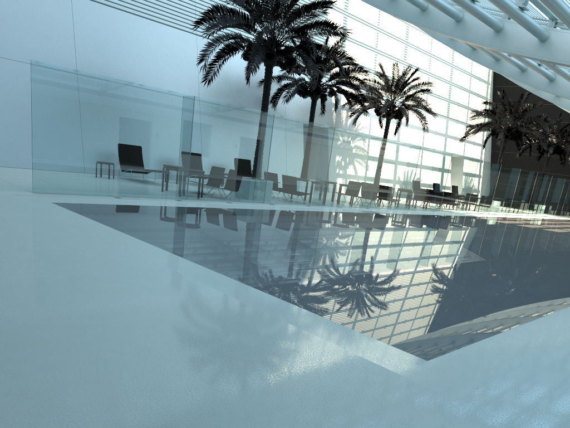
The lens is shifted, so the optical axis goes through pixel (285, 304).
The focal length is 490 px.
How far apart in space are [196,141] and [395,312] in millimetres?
9378

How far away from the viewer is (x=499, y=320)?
5.79 metres

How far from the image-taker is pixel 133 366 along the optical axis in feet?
10.7

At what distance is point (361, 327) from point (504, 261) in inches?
276

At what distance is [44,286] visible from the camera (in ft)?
15.1

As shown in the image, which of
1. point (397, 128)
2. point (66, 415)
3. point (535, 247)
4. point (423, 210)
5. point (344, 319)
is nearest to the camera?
point (66, 415)

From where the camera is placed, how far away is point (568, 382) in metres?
4.04

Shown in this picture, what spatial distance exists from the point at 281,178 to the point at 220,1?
10299 millimetres

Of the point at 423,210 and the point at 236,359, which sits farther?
the point at 423,210

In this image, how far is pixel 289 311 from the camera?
4991mm

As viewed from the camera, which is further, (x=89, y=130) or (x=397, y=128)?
(x=397, y=128)

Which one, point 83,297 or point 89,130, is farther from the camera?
point 89,130

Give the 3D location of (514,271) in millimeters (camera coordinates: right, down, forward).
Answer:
(4457, -647, 9442)

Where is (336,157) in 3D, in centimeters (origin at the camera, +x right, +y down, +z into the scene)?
(180, -513, 1696)

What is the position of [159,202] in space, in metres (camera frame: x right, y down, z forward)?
(-3.13, -2.54, 12.10)

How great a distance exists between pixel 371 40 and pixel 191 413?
29958mm

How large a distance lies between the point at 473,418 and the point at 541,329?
3.04 m

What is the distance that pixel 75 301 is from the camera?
4327 millimetres

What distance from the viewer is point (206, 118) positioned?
12939mm

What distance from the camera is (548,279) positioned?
9044mm

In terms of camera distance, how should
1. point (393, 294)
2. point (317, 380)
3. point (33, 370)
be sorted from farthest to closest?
point (393, 294) → point (317, 380) → point (33, 370)

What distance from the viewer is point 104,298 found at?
4503 millimetres

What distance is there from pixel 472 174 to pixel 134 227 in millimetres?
20541
